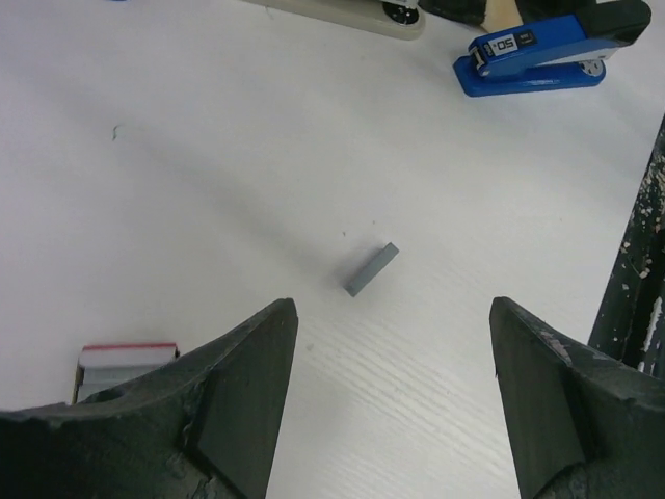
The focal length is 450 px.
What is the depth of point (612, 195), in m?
0.357
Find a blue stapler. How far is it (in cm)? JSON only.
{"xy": [546, 54], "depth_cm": 33.1}
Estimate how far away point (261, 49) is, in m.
0.297
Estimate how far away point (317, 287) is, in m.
0.252
